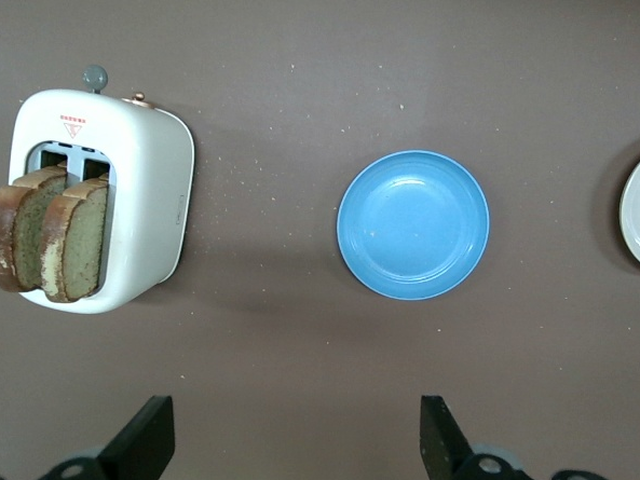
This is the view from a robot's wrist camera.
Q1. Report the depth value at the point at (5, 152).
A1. 22 in.

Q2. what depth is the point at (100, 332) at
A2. 24 in.

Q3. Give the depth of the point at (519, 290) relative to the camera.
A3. 23 in.

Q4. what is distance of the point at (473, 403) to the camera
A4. 24 in.

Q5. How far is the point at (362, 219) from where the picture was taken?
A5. 22 in.

